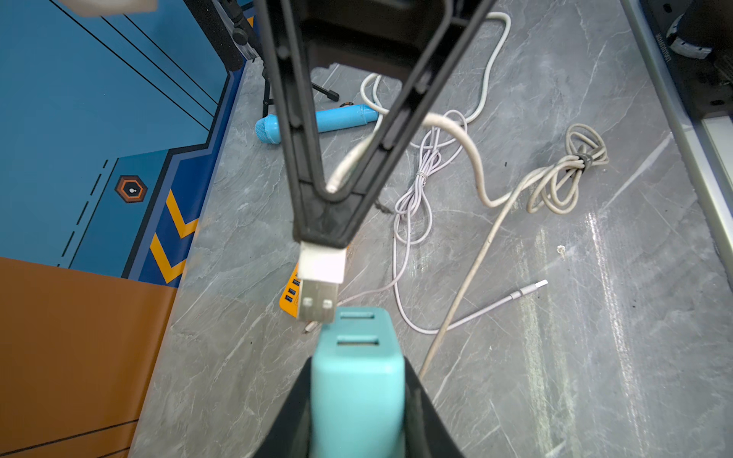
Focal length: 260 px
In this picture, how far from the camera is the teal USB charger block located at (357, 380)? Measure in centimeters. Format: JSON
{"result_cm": 7}
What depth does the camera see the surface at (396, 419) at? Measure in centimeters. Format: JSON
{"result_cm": 7}
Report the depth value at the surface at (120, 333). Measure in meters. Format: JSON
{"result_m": 0.41}
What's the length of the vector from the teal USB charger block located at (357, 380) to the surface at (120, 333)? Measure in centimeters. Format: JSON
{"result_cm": 53}
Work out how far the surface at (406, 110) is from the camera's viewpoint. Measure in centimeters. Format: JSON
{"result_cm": 7}
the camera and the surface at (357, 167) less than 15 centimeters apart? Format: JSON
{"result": true}
